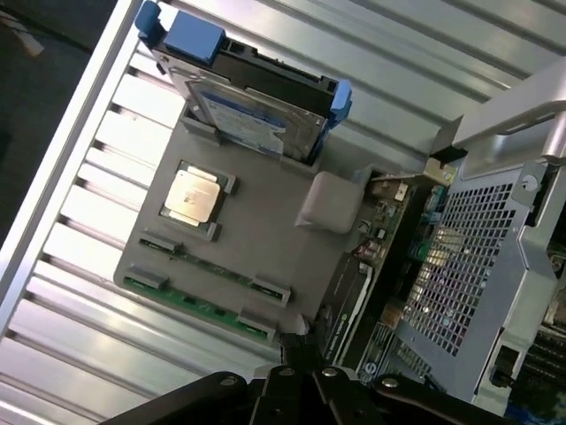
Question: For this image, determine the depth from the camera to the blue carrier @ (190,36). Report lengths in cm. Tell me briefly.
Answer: It's roughly 18.0 centimeters from the lens.

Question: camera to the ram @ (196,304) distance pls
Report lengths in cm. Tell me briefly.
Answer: Looks like 31.4 centimeters.

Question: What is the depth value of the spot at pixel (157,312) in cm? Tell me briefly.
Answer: It's about 33.5 centimeters away.

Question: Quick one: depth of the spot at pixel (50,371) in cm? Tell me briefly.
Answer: 32.9 centimeters or so.

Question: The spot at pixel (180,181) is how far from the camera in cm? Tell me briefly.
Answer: Depth: 31.7 centimeters.

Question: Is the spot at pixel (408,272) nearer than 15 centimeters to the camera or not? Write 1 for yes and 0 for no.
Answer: 0

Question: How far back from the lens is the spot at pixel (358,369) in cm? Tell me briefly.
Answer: Roughly 32.0 centimeters from the viewpoint.

